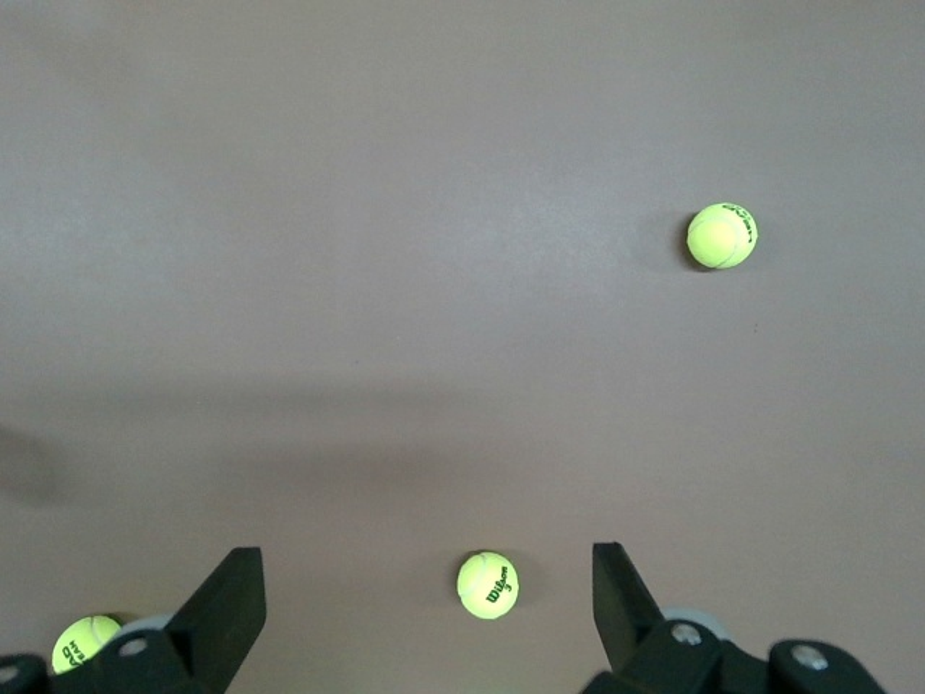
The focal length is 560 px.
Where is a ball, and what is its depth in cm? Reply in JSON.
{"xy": [486, 584], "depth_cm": 60.0}
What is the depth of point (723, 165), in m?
0.608
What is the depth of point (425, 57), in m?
0.601
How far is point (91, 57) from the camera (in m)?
0.607
